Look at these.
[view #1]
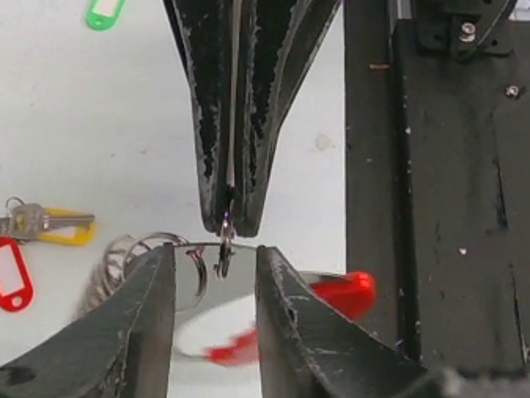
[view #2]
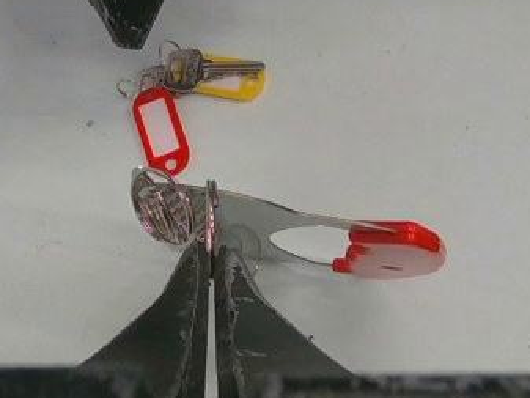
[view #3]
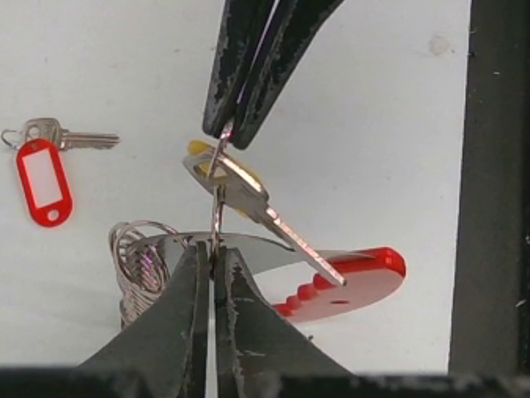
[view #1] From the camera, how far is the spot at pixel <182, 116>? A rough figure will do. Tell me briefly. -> Maybe 0.42 m.
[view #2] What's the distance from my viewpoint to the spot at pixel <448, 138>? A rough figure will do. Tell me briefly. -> Around 0.29 m.
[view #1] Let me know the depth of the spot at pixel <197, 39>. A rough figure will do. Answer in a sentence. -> It's about 0.12 m away.
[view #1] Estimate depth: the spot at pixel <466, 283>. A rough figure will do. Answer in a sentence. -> The depth is 0.38 m.
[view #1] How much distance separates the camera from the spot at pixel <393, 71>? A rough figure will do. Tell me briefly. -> Depth: 0.46 m.
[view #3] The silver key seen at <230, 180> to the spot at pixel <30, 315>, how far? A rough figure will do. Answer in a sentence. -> The distance is about 0.19 m.
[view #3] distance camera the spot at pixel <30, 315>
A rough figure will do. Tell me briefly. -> 0.29 m or so.
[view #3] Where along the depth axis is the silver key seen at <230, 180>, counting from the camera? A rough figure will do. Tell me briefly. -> Around 0.14 m.
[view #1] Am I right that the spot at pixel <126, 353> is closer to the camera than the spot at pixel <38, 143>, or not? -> yes
